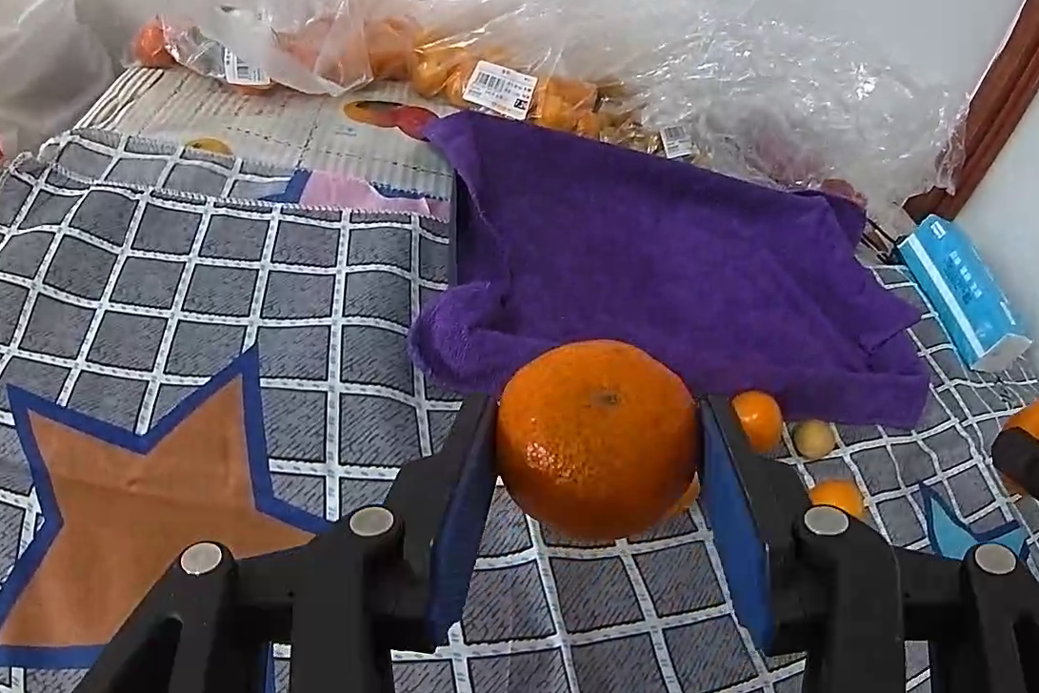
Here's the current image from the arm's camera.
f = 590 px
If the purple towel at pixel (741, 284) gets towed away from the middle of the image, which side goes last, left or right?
left
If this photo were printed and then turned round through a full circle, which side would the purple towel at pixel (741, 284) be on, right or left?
right
